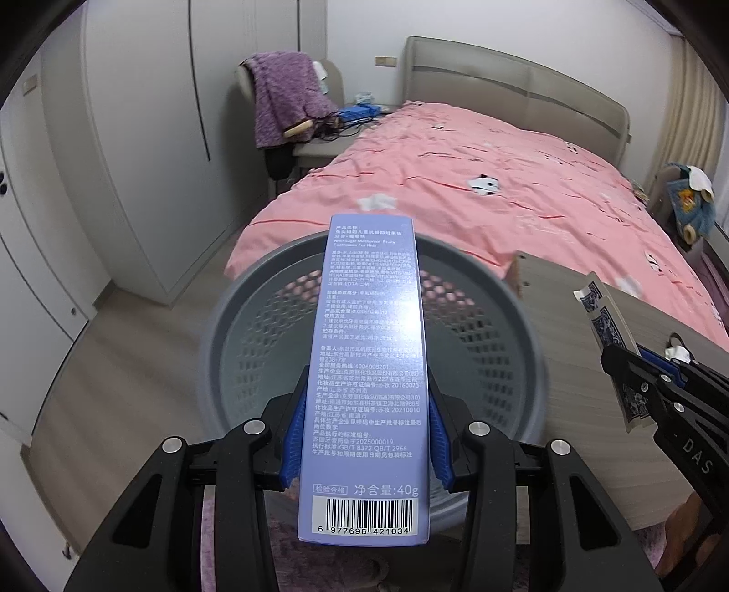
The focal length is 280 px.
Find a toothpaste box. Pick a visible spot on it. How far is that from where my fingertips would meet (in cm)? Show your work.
Where the fingertips would meet: pixel (365, 384), depth ~ 13.1 cm
Toothpaste box: pixel (363, 494), depth ~ 7.6 cm
Forward = object depth - fingertip depth = 7.6 - 13.1 = -5.5 cm
Right of the fingertips ~ -0.1 cm
Down from the fingertips ~ 2.4 cm
Distance = sqrt(forward**2 + right**2 + down**2) = sqrt((-5.5)**2 + (-0.1)**2 + 2.4**2) = 6.0 cm
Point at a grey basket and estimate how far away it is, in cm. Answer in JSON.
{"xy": [484, 356], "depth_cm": 25.2}
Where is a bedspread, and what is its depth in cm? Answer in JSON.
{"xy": [560, 204], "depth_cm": 55.9}
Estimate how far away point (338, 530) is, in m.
0.068
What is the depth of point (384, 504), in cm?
7.4
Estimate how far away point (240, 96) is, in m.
0.994
